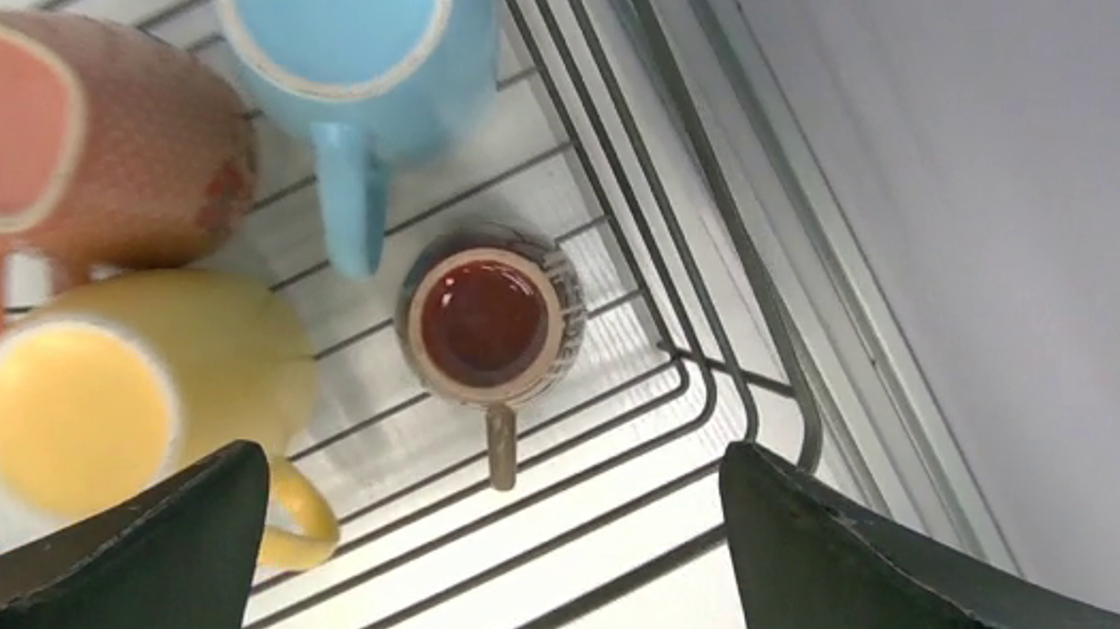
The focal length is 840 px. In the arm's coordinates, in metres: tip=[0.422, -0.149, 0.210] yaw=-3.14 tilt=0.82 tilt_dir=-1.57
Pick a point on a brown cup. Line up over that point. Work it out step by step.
Brown cup: pixel (489, 320)
Going straight down, the gripper lands at: (496, 401)
Gap right in the image ≈ -0.002 m
Gap up in the image ≈ 0.022 m
Image right, in the arm's axes = (cos(yaw), sin(yaw)) = (cos(-3.14), sin(-3.14)) = (-1.000, -0.002)
Image up, in the arm's axes = (-sin(yaw), cos(yaw)) = (0.002, -1.000)
Move = gap right × image right + gap up × image up = -0.002 × (-1.000, -0.002) + 0.022 × (0.002, -1.000) = (0.002, -0.022) m
Target = tip + move = (0.422, -0.149) + (0.002, -0.022) = (0.424, -0.171) m
Length of the move = √(0.002² + (-0.022)²) = 0.022 m
Lined up before the move (within 0.02 m)? 0.022 ≥ 0.02, so no
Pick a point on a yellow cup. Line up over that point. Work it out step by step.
Yellow cup: pixel (120, 401)
Going straight down, the gripper lands at: (496, 401)
Gap right in the image ≈ -0.095 m
Gap up in the image ≈ 0.001 m
Image right, in the arm's axes = (cos(yaw), sin(yaw)) = (cos(-3.14), sin(-3.14)) = (-1.000, -0.002)
Image up, in the arm's axes = (-sin(yaw), cos(yaw)) = (0.002, -1.000)
Move = gap right × image right + gap up × image up = -0.095 × (-1.000, -0.002) + 0.001 × (0.002, -1.000) = (0.095, -0.001) m
Target = tip + move = (0.422, -0.149) + (0.095, -0.001) = (0.517, -0.150) m
Length of the move = √(0.095² + (-0.001)²) = 0.095 m
Lined up before the move (within 0.02 m)? 0.095 ≥ 0.02, so no
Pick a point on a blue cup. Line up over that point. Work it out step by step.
Blue cup: pixel (355, 7)
Going straight down, the gripper lands at: (496, 401)
Gap right in the image ≈ -0.035 m
Gap up in the image ≈ 0.097 m
Image right, in the arm's axes = (cos(yaw), sin(yaw)) = (cos(-3.14), sin(-3.14)) = (-1.000, -0.002)
Image up, in the arm's axes = (-sin(yaw), cos(yaw)) = (0.002, -1.000)
Move = gap right × image right + gap up × image up = -0.035 × (-1.000, -0.002) + 0.097 × (0.002, -1.000) = (0.035, -0.097) m
Target = tip + move = (0.422, -0.149) + (0.035, -0.097) = (0.457, -0.246) m
Length of the move = √(0.035² + (-0.097)²) = 0.103 m
Lined up before the move (within 0.02 m)? 0.103 ≥ 0.02, so no
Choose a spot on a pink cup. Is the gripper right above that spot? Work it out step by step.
Pink cup: pixel (45, 124)
Going straight down, the gripper lands at: (496, 401)
Gap right in the image ≈ -0.111 m
Gap up in the image ≈ 0.069 m
Image right, in the arm's axes = (cos(yaw), sin(yaw)) = (cos(-3.14), sin(-3.14)) = (-1.000, -0.002)
Image up, in the arm's axes = (-sin(yaw), cos(yaw)) = (0.002, -1.000)
Move = gap right × image right + gap up × image up = -0.111 × (-1.000, -0.002) + 0.069 × (0.002, -1.000) = (0.111, -0.069) m
Target = tip + move = (0.422, -0.149) + (0.111, -0.069) = (0.533, -0.218) m
Length of the move = √(0.111² + (-0.069)²) = 0.131 m
Lined up (within 0.02 m)? 0.131 ≥ 0.02, so no
